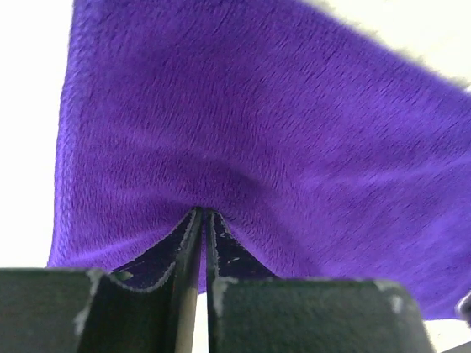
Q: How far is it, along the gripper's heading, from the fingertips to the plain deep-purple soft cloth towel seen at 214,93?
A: 0.8 in forward.
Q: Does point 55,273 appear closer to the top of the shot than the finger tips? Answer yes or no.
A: No.
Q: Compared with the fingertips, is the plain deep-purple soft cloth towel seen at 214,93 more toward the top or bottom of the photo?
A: Top.
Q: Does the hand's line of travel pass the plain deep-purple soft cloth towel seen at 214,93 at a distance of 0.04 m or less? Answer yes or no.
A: No.
